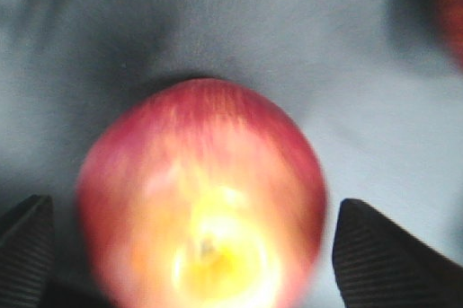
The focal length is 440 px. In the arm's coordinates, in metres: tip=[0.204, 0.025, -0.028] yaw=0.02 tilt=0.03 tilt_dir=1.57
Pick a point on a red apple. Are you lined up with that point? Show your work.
Red apple: pixel (201, 195)
Spot straight below the gripper: (198, 227)
Gap right in the picture ~ 0.000 m
Gap up in the picture ~ 0.010 m
Picture right, in the arm's axes = (cos(yaw), sin(yaw)) = (cos(0.02), sin(0.02)) = (1.000, 0.020)
Picture up, in the arm's axes = (-sin(yaw), cos(yaw)) = (-0.020, 1.000)
Move = gap right * picture right + gap up * picture up = 0.000 * (1.000, 0.020) + 0.010 * (-0.020, 1.000) = (0.000, 0.010) m
Target = tip + move = (0.204, 0.025) + (0.000, 0.010) = (0.204, 0.035) m
Distance to move = sqrt(0.000**2 + 0.010**2) = 0.010 m
Lined up (within 0.02 m)? 0.010 < 0.02, so yes
